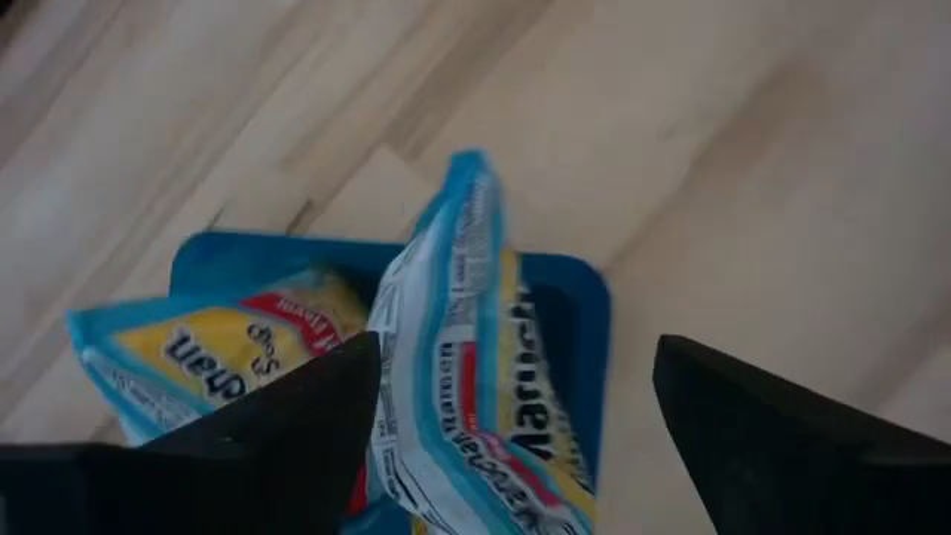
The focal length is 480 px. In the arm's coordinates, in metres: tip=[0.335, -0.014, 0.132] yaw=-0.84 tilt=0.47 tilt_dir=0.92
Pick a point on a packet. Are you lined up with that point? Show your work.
Packet: at (443, 335)
Spot straight below the gripper: (525, 339)
Error right in the image ≈ -0.022 m
Error up in the image ≈ 0.004 m
Image right, in the arm's axes = (cos(yaw), sin(yaw)) = (cos(-0.84), sin(-0.84)) = (0.667, -0.745)
Image up, in the arm's axes = (-sin(yaw), cos(yaw)) = (0.745, 0.667)
Move = error right · image right + error up · image up = -0.022 · (0.667, -0.745) + 0.004 · (0.745, 0.667) = (-0.012, 0.019) m
New position = tip + move = (0.335, -0.014) + (-0.012, 0.019) = (0.323, 0.005) m
Distance to move = √((-0.012)² + 0.019²) = 0.022 m
Lined up (within 0.02 m)? 0.022 ≥ 0.02, so no
